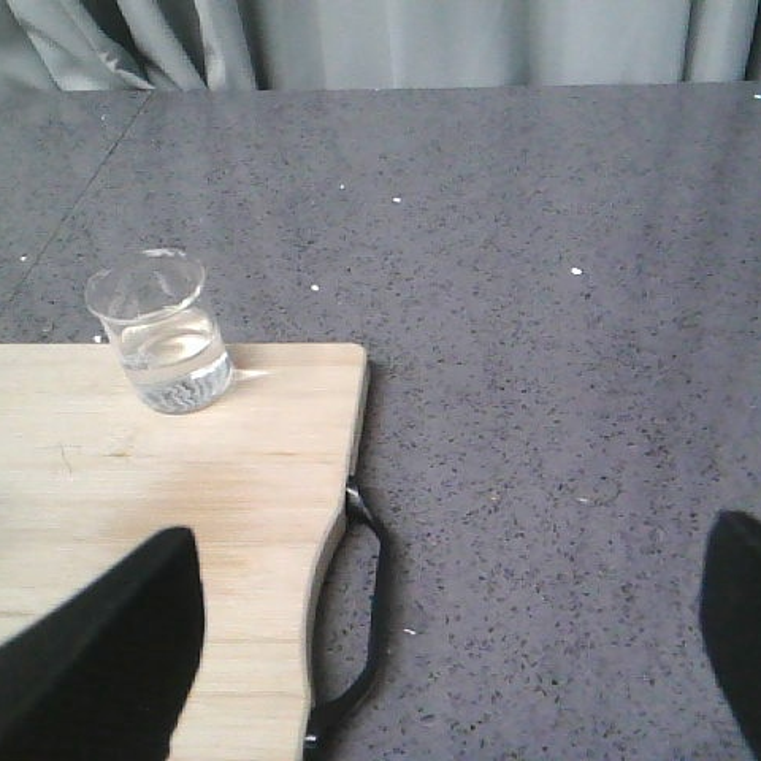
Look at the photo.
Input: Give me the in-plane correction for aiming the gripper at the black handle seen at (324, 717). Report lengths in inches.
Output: 1.8 inches to the left, 5.2 inches down
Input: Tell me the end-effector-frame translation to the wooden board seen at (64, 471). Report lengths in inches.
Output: 6.6 inches to the left, 3.6 inches down, 8.1 inches forward
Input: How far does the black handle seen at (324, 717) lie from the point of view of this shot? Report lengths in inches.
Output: 10.4 inches
